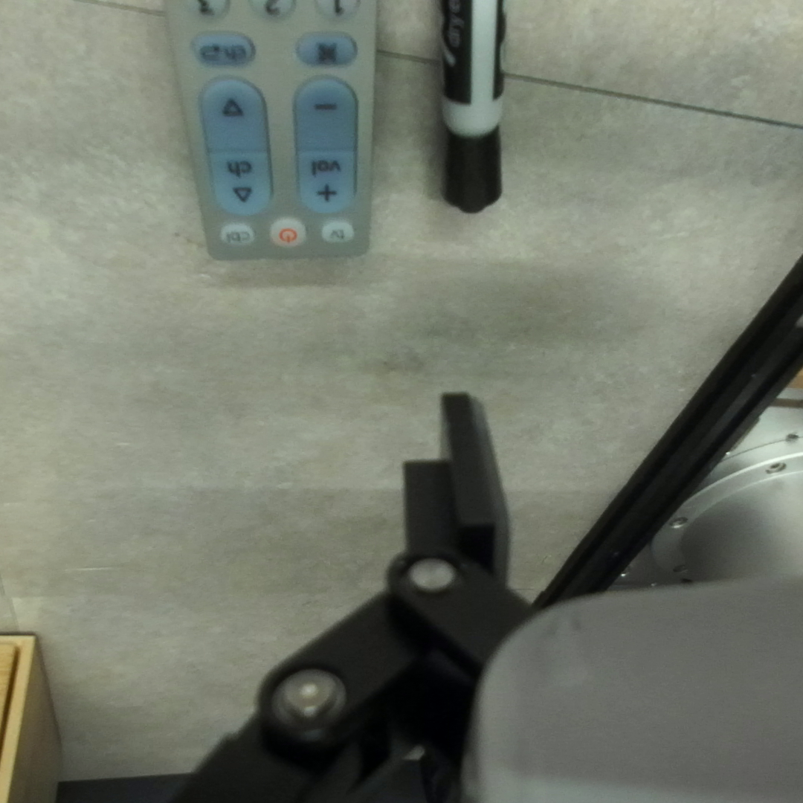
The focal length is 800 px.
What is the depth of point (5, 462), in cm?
32.3
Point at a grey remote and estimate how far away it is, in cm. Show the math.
Location: (280, 141)
Opposite edges: (187, 129), (372, 129)
Apparent size = 372 - 187 = 185 px
Physical size: about 4.6 cm
Depth = focal length * physical size / apparent size = 800 * 4.6 / 185 = 19.9 cm
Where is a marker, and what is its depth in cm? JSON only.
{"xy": [472, 104], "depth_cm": 20.8}
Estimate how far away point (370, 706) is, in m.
0.10
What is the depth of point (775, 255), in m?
0.29
